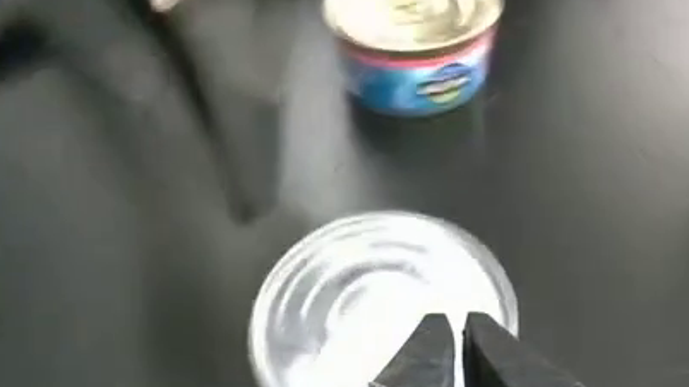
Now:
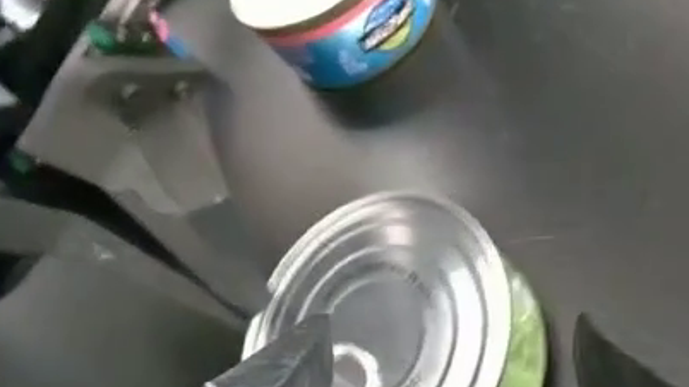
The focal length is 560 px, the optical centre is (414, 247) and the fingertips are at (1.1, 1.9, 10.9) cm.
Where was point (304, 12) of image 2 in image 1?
[387, 44]
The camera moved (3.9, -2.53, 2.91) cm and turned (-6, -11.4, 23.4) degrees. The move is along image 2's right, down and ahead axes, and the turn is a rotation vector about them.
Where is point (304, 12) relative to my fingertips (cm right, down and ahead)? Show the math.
Match in image 1: (387, 44)
Lens distortion: small
Without the rotation = (387, 44) rotated by (6, 11.4, -23.4) degrees = (403, -16)
Disparity in x = 403 − 304 = 99 px
Pixels from centre = 403 − 414 = -11 px
Depth = (focal length × move right − pixels from centre × move ahead) ÷ disparity = (560 × 3.9 − (-11) × 2.91) ÷ 99 = (2184 − (-32.01)) ÷ 99 = 2216.01 ÷ 99 = 22.4 cm
Right of the camera = (x − centre x) × depth ÷ focal length = (304 − 414) × 22.4 ÷ 560 = -4.4 cm
Down from the camera = (y − centre y) × depth ÷ focal length = (12 − 247) × 22.4 ÷ 560 = -9.4 cm
From the fingertips = (right, down, depth) − fingertips = (-4.4, -9.4, 22.4) − (1.1, 1.9, 10.9) = (-5.5, -11.3, 11.5) cm
Would closing now pinch that exact spot? no
